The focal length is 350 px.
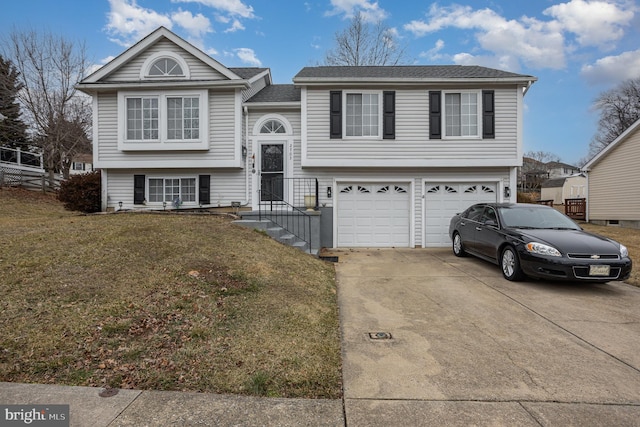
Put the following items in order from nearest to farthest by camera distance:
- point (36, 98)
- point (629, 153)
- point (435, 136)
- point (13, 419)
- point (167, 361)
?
point (13, 419) < point (167, 361) < point (435, 136) < point (629, 153) < point (36, 98)

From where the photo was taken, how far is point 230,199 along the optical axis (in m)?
11.7

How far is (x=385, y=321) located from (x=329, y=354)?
1.26 meters

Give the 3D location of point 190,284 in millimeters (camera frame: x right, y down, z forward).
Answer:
(-1765, 967, 4824)

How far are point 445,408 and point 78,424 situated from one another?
2528 mm

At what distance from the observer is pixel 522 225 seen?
6988mm

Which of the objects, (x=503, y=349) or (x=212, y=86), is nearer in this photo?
(x=503, y=349)

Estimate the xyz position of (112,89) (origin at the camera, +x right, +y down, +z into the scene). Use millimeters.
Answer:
(-6648, -3973, 11344)

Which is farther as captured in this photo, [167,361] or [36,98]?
[36,98]

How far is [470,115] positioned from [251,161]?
7.09m

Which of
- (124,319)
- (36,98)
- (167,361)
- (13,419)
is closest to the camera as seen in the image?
(13,419)

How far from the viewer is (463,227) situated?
9.01 metres

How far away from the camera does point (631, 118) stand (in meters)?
36.8

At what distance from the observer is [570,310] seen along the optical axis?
489 centimetres

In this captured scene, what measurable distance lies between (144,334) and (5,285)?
235cm

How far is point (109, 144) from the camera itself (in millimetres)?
11539

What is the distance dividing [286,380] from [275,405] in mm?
342

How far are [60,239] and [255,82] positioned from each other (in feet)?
26.7

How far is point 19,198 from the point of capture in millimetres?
16656

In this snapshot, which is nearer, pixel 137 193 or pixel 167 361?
pixel 167 361

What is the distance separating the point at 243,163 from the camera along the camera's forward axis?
37.8 ft

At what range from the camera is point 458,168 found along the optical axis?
1105cm

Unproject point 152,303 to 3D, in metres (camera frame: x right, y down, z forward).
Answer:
(-2.00, 1.07, 4.23)
